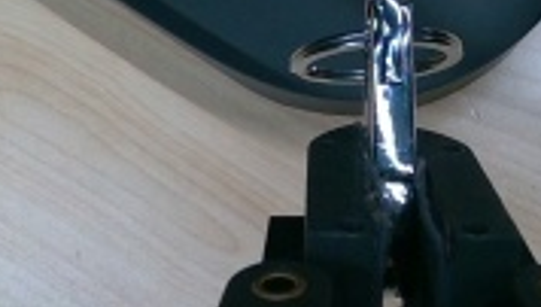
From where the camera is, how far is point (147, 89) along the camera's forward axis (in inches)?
9.23

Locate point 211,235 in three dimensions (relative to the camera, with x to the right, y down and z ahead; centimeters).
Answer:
(-1.9, 2.8, 22.5)

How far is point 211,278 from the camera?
224 mm

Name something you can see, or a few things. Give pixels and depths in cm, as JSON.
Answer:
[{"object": "shiny metal clip", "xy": [387, 86], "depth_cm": 8.6}]

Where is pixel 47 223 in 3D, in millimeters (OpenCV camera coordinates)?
(-76, 24, 234)

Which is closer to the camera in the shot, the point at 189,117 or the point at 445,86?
the point at 445,86

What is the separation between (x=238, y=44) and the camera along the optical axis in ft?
0.754

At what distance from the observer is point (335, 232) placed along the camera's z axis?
7.8 centimetres

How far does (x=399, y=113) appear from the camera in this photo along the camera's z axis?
8.7 cm

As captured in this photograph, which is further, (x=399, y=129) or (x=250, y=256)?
(x=250, y=256)

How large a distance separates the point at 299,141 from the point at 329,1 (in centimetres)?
4.9

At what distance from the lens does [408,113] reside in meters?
0.087

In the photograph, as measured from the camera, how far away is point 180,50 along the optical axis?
9.24 inches

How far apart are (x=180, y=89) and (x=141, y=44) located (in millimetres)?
22

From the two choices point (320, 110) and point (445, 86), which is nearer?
point (445, 86)

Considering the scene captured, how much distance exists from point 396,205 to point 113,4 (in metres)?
0.178

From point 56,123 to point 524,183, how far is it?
16.2 cm

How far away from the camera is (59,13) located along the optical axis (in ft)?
0.795
